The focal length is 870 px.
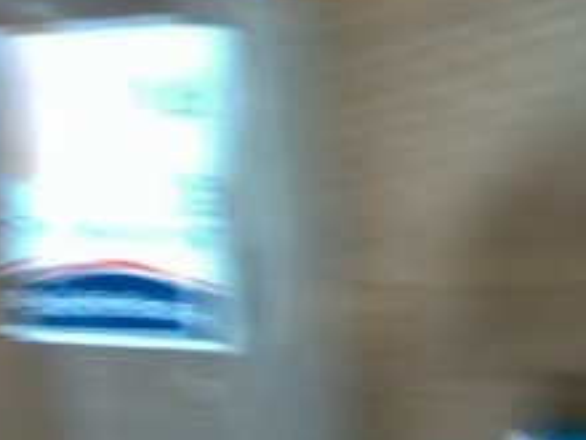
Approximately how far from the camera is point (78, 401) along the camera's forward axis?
1.200 feet

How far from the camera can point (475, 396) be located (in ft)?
1.017

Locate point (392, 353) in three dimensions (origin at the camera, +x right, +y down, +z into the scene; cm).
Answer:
(3.8, 5.0, 32.0)

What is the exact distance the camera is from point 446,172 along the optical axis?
310 mm

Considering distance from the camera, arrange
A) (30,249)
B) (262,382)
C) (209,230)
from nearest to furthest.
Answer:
(209,230) < (30,249) < (262,382)

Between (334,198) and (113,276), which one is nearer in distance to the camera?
(113,276)

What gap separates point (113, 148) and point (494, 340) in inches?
5.79

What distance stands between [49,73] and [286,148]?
8.4 centimetres

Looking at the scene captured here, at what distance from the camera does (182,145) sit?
11.48 inches

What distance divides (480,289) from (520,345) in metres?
0.025

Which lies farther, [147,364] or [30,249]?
[147,364]

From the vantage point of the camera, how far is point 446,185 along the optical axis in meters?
0.310

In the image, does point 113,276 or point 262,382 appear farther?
point 262,382

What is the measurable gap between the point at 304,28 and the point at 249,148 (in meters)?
0.048

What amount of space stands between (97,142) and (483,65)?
134 mm

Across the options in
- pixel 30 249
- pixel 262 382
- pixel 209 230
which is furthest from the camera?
pixel 262 382

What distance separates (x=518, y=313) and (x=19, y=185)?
17.9cm

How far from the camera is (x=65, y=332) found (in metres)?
0.314

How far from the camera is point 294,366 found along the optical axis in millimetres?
333

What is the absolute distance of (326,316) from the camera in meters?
0.328

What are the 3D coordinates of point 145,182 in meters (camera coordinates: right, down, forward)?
(-0.047, -0.012, 0.296)

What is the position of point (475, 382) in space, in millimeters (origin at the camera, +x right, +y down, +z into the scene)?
(67, 60, 310)

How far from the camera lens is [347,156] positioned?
32.2cm
